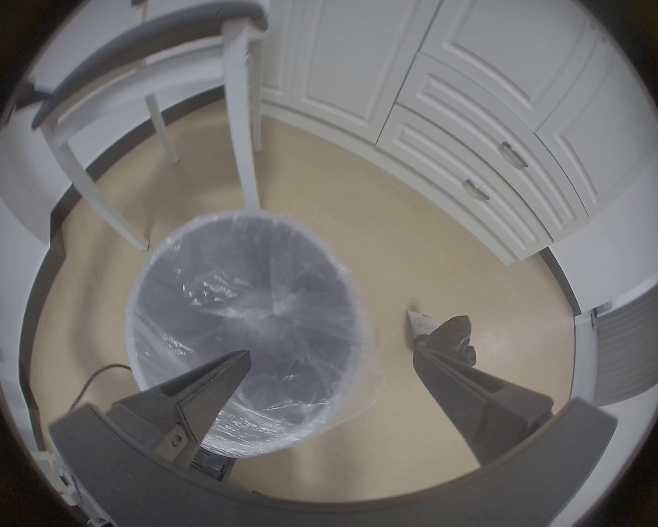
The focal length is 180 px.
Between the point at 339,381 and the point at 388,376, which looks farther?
the point at 388,376

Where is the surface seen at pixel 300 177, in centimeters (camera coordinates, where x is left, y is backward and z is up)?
(9.5, -54.8, 28.6)

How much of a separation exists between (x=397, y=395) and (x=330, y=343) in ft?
1.059

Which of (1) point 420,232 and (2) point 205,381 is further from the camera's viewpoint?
(1) point 420,232

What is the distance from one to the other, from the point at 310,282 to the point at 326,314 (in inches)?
1.60

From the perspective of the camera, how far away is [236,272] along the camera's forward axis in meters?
0.206

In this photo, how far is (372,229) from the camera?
51.8 cm

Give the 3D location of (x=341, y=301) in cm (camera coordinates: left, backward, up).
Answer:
(-1.4, -18.3, -3.8)

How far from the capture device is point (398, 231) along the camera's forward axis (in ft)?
1.766

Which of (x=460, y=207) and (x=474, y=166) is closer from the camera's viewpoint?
(x=474, y=166)

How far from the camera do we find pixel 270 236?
0.198 m

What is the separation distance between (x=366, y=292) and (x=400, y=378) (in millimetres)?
226

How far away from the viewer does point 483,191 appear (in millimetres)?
479

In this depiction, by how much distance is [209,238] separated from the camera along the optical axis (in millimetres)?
175

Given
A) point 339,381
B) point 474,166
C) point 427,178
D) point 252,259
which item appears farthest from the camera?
point 427,178

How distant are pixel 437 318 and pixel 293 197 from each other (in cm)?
54.6

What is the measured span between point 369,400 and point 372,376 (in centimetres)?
5.5

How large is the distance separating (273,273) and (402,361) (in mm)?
371

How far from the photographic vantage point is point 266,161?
21.76 inches

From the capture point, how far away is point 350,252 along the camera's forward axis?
47.0 cm

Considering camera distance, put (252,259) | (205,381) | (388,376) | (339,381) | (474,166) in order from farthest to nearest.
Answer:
(474,166) → (388,376) → (252,259) → (339,381) → (205,381)

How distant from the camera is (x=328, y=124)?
61.1cm

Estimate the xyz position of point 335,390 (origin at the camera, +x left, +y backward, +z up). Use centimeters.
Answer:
(-0.6, -13.1, -10.6)
